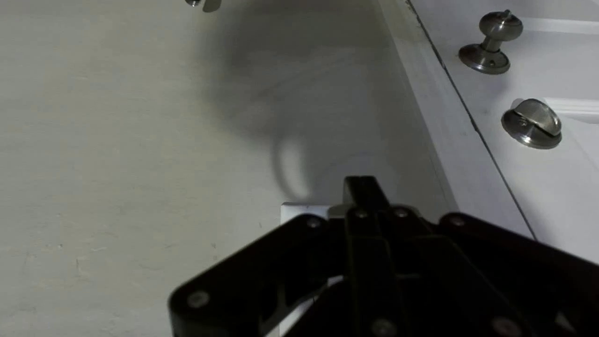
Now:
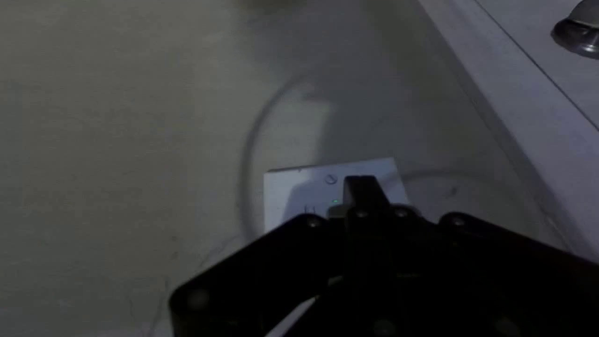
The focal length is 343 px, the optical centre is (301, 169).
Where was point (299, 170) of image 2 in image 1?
[307, 206]
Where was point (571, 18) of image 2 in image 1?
[515, 109]
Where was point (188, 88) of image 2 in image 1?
[221, 122]
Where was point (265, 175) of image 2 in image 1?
[281, 206]
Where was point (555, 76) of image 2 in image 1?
[497, 156]
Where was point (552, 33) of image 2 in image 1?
[501, 119]
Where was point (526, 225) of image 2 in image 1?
hidden
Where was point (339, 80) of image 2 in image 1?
[340, 135]
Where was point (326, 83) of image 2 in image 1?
[330, 135]
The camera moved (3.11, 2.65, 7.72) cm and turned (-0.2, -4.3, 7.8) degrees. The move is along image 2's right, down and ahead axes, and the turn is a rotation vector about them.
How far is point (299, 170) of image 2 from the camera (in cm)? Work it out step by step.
Match in image 1: (307, 206)
Lens distortion: small
Without the rotation = (307, 206) rotated by (0.2, 4.3, -7.8) degrees = (338, 202)
Shift in x = 338 − 299 = 39 px
Pixels from centre = 338 − 301 = 37 px
Depth = (focal length × move right − pixels from centre × move ahead) ÷ shift = (343 × 3.11 − 37 × 7.72) ÷ 39 = (1066.73 − 285.64) ÷ 39 = 781.09 ÷ 39 = 20.0 cm
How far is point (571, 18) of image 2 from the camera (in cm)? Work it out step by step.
Match in image 1: (515, 109)
Lens distortion: small
Without the rotation = (515, 109) rotated by (0.2, 4.3, -7.8) degrees = (542, 73)
Shift in y = 73 − 18 = 55 px
Pixels from centre = 73 − 169 = -96 px
Depth = (focal length × move down − pixels from centre × move ahead) ÷ shift = (343 × 2.65 − (-96) × 7.72) ÷ 55 = (908.95 − (-741.12)) ÷ 55 = 1650.07 ÷ 55 = 30.0 cm
